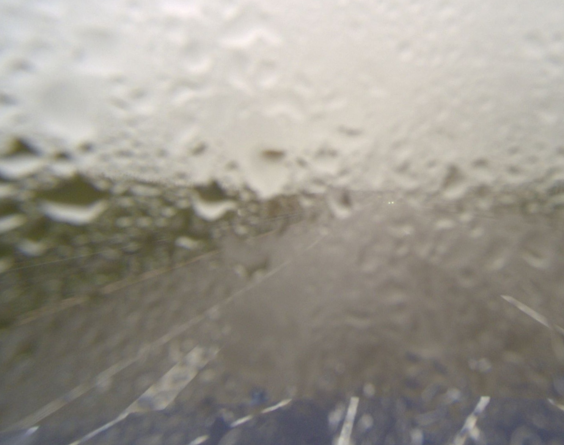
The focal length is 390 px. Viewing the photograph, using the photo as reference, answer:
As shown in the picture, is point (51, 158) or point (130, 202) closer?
point (51, 158)

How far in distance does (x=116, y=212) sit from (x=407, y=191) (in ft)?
55.2

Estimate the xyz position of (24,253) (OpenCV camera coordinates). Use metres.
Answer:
(-6.63, 0.78, 11.92)

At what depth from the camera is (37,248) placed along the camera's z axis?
12472mm

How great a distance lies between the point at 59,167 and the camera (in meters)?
18.3

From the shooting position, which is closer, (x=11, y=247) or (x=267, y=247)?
(x=11, y=247)

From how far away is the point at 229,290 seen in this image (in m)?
7.91

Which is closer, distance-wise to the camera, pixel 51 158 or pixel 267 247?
pixel 267 247

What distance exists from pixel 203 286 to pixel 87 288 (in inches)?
112

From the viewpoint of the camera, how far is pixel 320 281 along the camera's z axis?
313 inches

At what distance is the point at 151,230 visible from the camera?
661 inches

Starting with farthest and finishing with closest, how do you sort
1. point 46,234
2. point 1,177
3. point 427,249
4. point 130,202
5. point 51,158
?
1. point 130,202
2. point 51,158
3. point 1,177
4. point 46,234
5. point 427,249

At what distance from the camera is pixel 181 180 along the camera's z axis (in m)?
30.4

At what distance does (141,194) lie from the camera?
2243 cm

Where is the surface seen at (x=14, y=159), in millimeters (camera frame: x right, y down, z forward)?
(-9743, -2463, 16770)

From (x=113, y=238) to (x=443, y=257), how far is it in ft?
38.9

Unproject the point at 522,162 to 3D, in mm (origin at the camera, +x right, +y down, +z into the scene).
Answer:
(2049, -501, 2910)

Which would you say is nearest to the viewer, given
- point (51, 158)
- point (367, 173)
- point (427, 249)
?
point (367, 173)

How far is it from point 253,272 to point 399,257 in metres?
4.09

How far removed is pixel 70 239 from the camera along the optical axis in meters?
13.9

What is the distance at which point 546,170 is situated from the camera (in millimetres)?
2598

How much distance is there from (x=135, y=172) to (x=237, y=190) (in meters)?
14.7

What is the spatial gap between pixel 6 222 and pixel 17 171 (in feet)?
10.5
